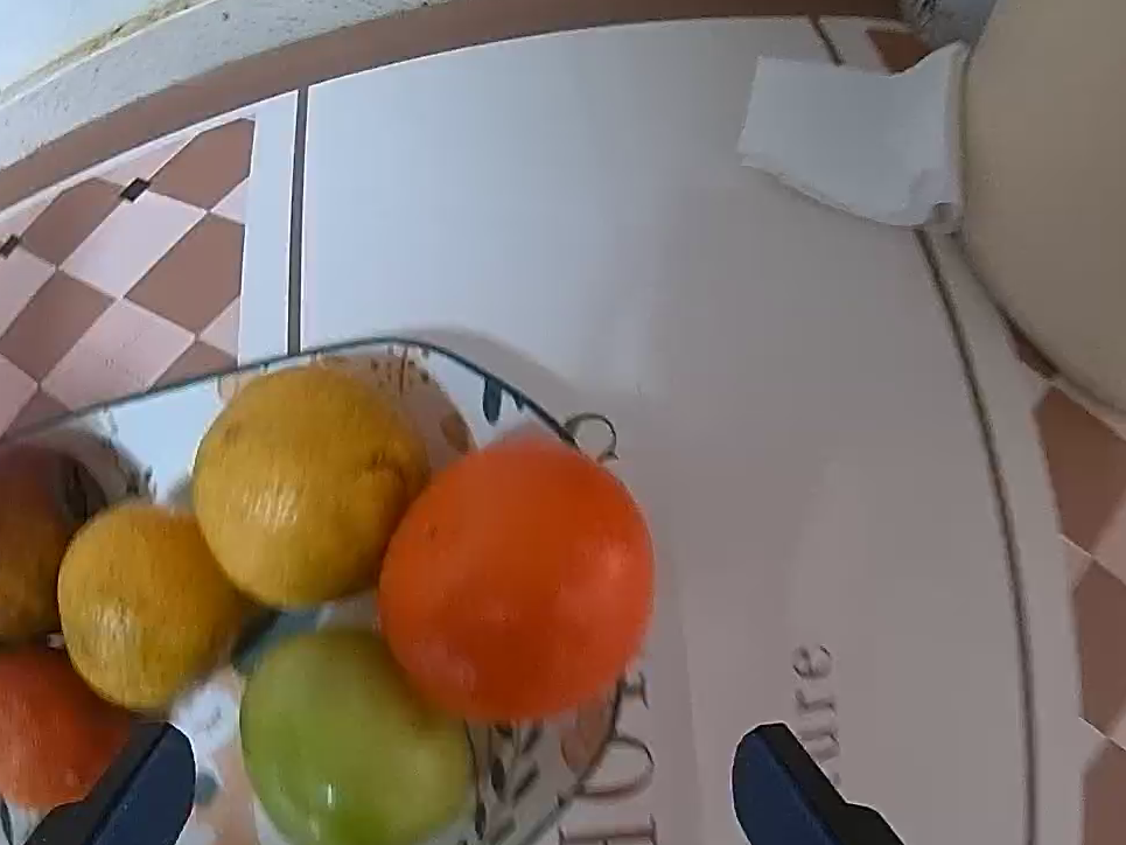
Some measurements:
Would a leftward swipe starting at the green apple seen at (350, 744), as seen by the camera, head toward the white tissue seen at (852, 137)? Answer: no
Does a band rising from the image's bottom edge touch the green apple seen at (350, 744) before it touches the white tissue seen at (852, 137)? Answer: yes
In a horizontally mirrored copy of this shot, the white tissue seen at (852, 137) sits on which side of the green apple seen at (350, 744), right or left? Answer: left
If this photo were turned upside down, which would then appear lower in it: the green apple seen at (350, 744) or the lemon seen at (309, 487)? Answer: the lemon
